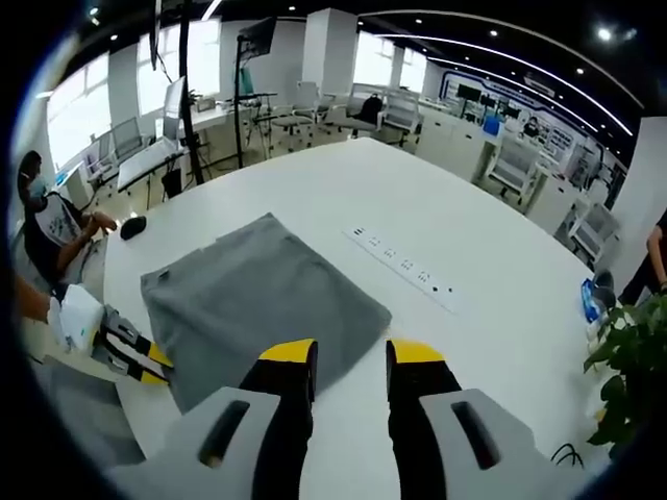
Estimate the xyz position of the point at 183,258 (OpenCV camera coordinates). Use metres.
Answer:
(-0.345, 0.034, 0.376)

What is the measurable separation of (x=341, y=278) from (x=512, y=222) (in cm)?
64.0

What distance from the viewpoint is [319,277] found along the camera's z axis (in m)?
0.39

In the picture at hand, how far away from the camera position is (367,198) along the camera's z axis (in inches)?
23.27

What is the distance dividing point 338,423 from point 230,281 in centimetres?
29.3

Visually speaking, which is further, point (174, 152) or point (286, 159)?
point (286, 159)

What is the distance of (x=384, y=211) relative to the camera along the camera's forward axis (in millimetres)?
549

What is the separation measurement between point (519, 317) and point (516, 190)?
2198 millimetres

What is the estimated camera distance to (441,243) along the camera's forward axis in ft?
1.58

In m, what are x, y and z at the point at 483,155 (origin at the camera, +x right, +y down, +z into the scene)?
(1.623, -1.030, 2.083)

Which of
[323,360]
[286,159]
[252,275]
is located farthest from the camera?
[286,159]

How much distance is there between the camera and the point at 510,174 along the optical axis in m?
1.81

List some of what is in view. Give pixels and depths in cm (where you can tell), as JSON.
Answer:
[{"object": "broad white counter", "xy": [490, 240], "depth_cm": 51.3}, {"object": "person", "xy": [52, 224]}, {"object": "power strip", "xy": [404, 269], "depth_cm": 41.3}]

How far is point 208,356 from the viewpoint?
249mm

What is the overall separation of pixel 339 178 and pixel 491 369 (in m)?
0.63

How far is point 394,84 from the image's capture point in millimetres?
4980

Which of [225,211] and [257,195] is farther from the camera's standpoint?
[257,195]

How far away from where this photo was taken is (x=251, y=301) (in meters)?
0.33
